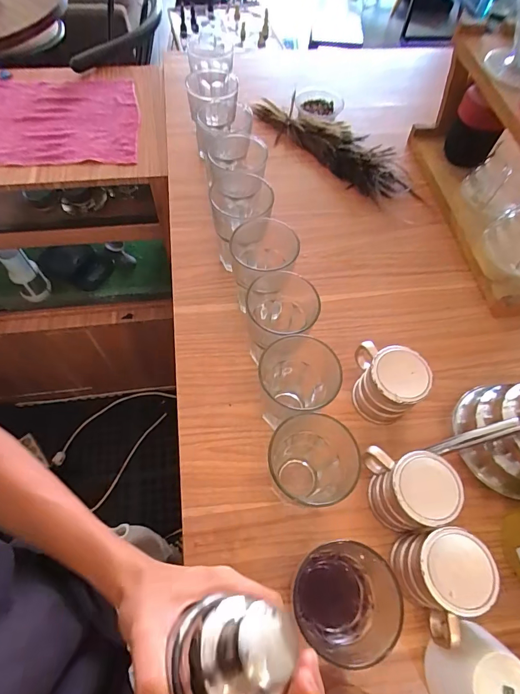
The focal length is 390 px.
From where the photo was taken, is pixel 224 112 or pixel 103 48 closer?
pixel 224 112

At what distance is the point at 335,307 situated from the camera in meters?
0.614

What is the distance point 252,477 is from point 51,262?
97.1 centimetres

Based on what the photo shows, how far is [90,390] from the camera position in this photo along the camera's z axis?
1524 millimetres

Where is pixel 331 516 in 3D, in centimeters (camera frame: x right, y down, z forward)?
(8.5, 20.1, 46.3)

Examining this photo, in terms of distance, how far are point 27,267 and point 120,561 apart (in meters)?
0.950

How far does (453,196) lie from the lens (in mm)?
711

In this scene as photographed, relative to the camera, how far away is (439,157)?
0.758 meters

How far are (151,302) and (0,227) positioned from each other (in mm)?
404

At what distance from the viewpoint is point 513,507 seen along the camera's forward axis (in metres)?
0.474

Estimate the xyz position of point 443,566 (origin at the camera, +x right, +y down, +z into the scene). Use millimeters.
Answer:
(175, 209, 371)

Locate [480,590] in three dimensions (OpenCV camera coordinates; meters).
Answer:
(0.205, 0.226, 0.362)

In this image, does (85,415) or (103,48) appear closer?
(103,48)

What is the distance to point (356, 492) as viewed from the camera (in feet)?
1.568

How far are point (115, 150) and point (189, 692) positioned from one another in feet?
2.898

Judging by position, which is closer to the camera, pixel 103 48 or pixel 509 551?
pixel 509 551

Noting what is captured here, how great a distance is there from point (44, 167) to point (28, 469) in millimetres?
681

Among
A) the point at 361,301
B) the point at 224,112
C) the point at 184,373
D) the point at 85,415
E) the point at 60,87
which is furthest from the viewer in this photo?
the point at 85,415

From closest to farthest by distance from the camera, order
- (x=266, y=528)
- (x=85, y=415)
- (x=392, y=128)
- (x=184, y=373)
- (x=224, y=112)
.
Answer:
(x=266, y=528) → (x=184, y=373) → (x=224, y=112) → (x=392, y=128) → (x=85, y=415)

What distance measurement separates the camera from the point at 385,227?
0.696 metres

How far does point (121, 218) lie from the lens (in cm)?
93.7

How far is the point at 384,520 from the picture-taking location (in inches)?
18.19

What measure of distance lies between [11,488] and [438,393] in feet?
1.701
